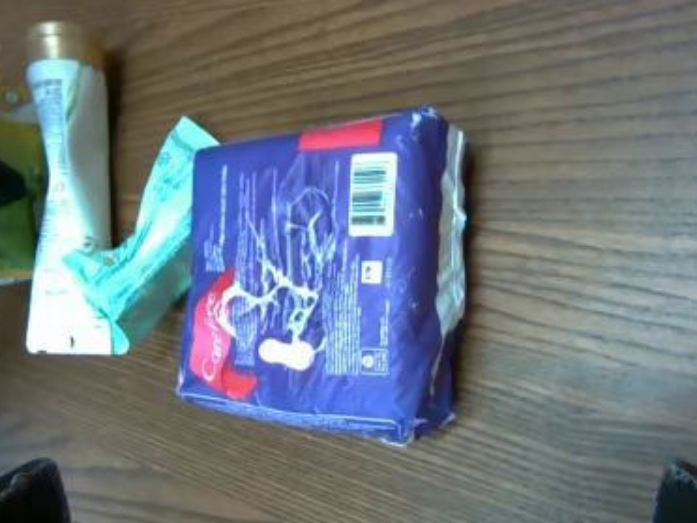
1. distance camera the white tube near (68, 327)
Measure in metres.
approximately 0.359 m
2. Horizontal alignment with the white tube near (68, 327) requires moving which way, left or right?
left
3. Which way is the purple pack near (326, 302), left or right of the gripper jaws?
left
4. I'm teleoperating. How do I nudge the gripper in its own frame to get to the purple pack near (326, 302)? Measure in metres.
left: 0.012 m, then down: 0.041 m, then forward: 0.144 m
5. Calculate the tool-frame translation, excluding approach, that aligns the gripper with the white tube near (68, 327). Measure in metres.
left: 0.172 m, then down: 0.108 m
